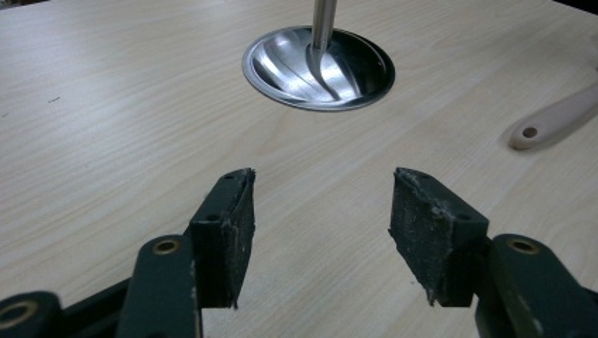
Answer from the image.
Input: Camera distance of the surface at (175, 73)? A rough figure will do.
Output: 28 cm
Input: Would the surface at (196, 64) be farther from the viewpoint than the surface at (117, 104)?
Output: yep
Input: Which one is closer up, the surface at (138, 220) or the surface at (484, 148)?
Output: the surface at (138, 220)
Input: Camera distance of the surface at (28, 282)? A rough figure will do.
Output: 15 cm
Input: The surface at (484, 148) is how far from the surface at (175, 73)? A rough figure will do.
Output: 27 cm
